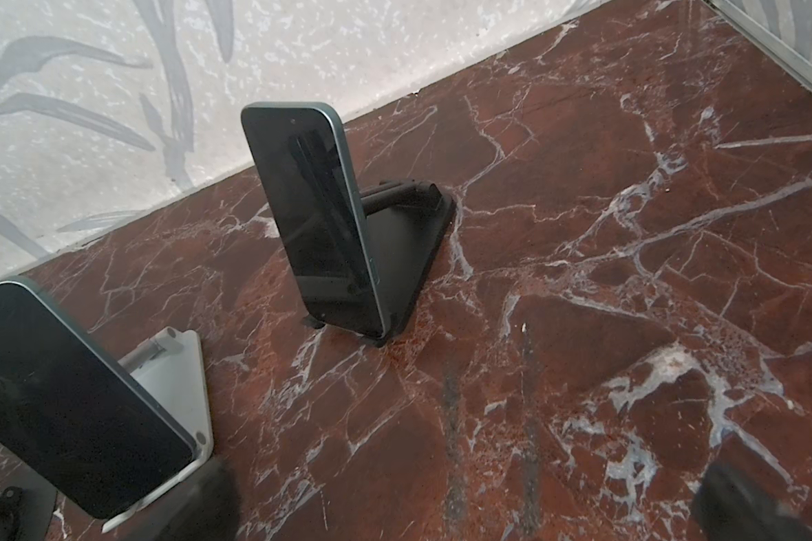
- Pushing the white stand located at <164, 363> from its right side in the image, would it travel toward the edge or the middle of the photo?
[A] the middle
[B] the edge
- B
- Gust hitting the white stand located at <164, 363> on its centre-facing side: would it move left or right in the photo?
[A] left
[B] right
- A
